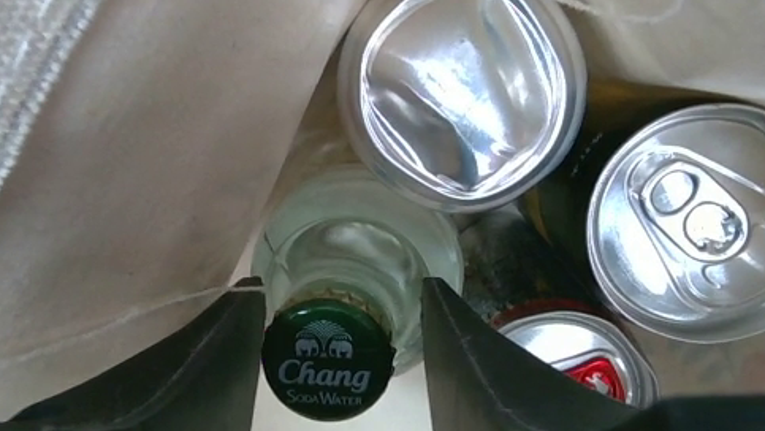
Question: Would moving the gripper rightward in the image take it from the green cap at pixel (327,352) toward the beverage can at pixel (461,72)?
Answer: yes

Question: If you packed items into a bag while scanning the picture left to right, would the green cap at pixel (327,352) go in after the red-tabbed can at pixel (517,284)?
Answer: no

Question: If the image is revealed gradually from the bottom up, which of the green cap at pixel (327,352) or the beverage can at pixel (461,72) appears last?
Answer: the beverage can

